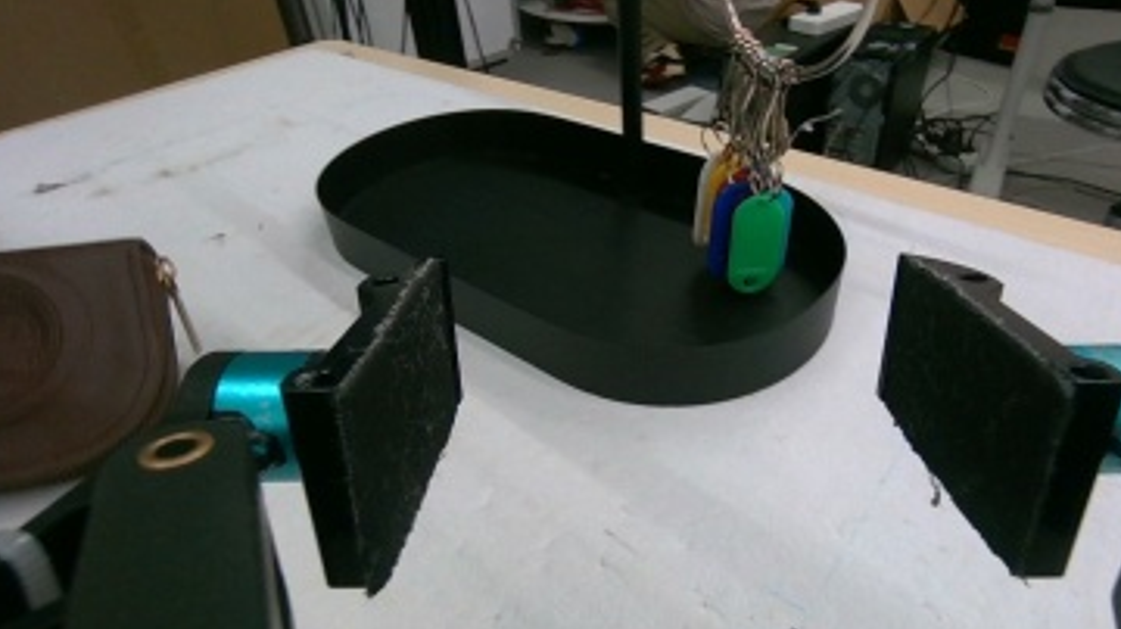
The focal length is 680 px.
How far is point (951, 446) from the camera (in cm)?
9.5
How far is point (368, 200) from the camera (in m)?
0.41
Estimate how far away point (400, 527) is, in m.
0.09
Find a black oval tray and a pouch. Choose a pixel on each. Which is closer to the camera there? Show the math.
Black oval tray: at (471, 185), depth ≈ 41.8 cm
Pouch: at (51, 353), depth ≈ 24.0 cm
Depths: 24.0 < 41.8
Answer: pouch
